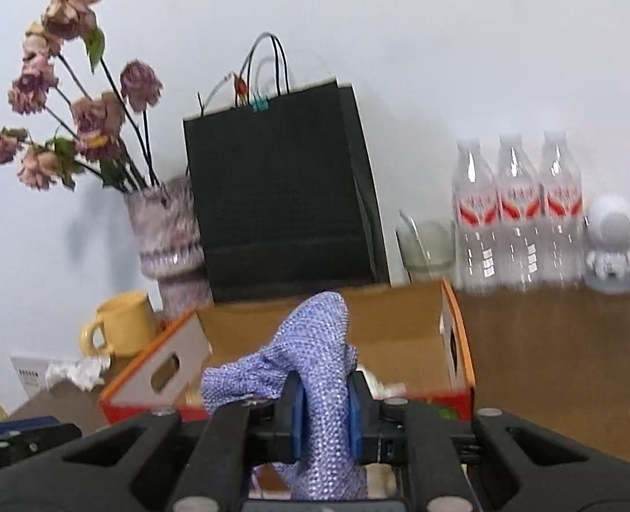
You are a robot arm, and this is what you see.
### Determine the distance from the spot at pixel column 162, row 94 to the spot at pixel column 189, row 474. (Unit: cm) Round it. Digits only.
76

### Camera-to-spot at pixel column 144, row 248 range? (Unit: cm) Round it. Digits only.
66

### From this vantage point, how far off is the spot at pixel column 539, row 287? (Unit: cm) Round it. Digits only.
58

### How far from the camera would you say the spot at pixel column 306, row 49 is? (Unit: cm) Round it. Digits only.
61

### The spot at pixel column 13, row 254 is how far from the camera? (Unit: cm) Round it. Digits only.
98

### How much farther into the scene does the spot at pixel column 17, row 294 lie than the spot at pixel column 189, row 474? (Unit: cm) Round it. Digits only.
97

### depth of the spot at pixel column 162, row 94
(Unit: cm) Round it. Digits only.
71

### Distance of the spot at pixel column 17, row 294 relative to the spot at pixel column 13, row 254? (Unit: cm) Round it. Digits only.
13

